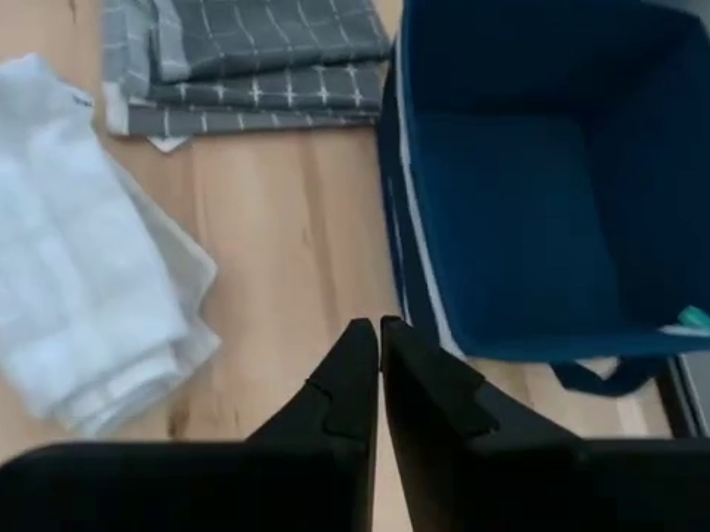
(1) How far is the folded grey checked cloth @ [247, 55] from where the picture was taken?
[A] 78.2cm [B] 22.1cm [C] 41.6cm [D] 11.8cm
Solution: [C]
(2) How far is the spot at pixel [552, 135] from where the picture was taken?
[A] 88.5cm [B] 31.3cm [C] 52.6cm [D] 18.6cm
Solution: [C]
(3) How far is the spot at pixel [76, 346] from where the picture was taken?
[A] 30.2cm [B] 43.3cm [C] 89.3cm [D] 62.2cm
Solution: [A]
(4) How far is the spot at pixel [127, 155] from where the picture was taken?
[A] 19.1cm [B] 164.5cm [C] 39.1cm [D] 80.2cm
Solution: [C]
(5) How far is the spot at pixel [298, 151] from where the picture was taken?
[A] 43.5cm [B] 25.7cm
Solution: [A]
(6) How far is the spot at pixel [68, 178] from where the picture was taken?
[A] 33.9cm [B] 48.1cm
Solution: [A]
